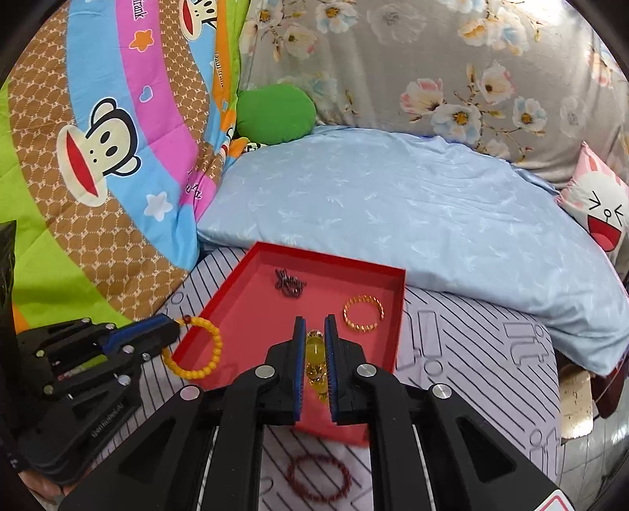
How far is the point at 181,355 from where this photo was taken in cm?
25.4

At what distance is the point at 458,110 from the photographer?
27.98 inches

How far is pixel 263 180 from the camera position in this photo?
0.59 m

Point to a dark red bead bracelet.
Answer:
[319, 482]

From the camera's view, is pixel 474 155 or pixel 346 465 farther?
pixel 474 155

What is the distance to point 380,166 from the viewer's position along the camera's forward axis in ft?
2.15

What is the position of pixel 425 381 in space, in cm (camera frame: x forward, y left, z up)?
(25.4, -13.6, -14.4)

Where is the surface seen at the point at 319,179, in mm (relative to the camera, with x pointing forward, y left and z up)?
(582, -9, 210)

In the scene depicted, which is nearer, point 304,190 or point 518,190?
point 304,190

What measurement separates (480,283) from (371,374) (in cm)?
35.4

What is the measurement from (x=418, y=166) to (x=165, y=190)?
2.307 ft

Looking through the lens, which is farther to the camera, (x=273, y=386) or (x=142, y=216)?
(x=142, y=216)

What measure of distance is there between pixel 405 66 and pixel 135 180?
959mm

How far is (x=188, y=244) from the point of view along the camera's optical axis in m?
0.43

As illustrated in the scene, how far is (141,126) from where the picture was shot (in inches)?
14.07

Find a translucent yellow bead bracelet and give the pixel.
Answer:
(315, 366)

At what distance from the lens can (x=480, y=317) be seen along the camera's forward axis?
313 millimetres

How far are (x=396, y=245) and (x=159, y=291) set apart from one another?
0.42m

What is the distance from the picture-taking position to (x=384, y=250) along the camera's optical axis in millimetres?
389
